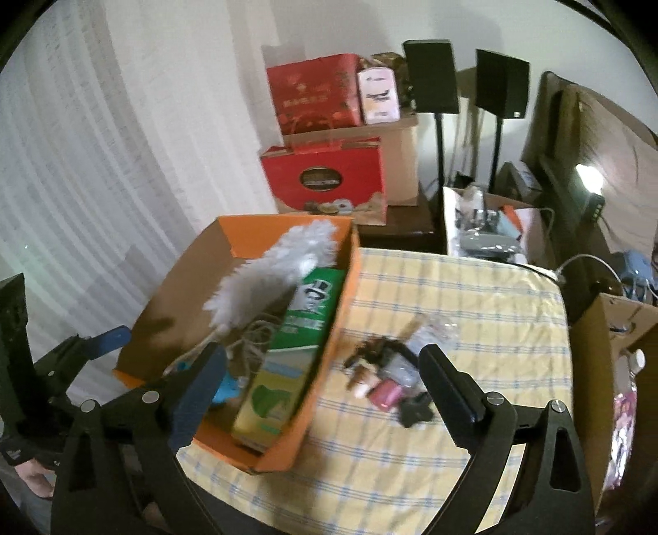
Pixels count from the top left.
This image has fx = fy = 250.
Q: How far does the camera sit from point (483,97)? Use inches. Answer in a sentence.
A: From the lens, point (483,97) is about 21.8 in away.
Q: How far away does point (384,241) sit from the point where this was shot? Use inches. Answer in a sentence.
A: Looking through the camera, point (384,241) is about 28.0 in away.
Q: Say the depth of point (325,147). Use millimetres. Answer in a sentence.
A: The depth of point (325,147) is 585 mm.
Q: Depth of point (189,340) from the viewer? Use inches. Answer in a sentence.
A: Along the camera's viewing axis, point (189,340) is 13.9 in out.
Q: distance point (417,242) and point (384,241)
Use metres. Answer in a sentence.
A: Between point (417,242) and point (384,241), the distance is 0.096 m.
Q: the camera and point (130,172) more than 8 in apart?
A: yep
